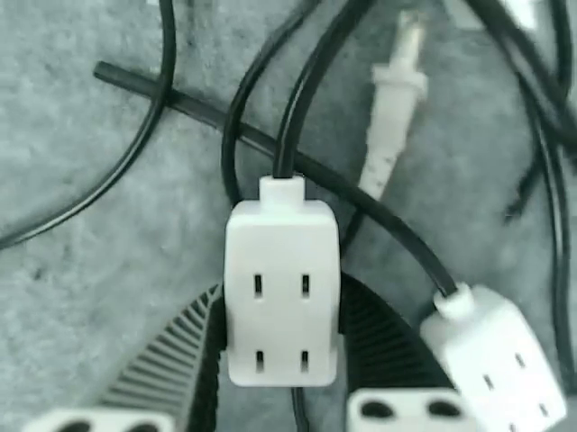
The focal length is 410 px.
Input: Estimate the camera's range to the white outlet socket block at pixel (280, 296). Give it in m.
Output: About 0.104m from the camera.
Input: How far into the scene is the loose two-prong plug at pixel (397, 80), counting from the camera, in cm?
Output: The loose two-prong plug at pixel (397, 80) sits about 11.0cm away.
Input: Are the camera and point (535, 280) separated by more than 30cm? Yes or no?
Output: no
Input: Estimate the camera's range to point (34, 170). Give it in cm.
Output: The depth is 12.3cm.
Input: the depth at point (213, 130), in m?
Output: Roughly 0.118m.
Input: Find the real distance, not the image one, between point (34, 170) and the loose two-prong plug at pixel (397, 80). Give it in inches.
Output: 4.2in
